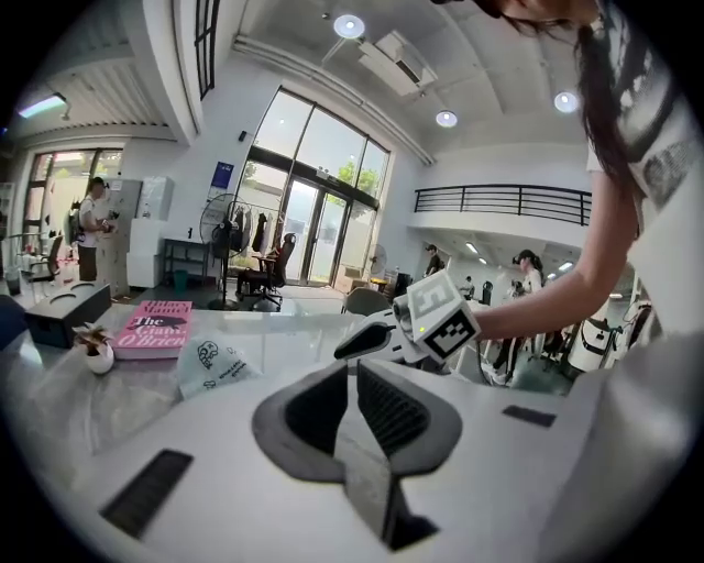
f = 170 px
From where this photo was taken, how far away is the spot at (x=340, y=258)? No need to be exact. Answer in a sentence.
The spot at (x=340, y=258) sits 14 feet from the camera.
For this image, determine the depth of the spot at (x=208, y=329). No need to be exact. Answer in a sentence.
Along the camera's viewing axis, the spot at (x=208, y=329) is 1 foot out.
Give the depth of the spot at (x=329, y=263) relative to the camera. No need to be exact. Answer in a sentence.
Along the camera's viewing axis, the spot at (x=329, y=263) is 13 feet out.
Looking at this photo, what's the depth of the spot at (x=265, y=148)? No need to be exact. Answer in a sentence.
The spot at (x=265, y=148) lies at roughly 8 feet from the camera.
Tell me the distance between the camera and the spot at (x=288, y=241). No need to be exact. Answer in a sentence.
Looking through the camera, the spot at (x=288, y=241) is about 8 feet away.
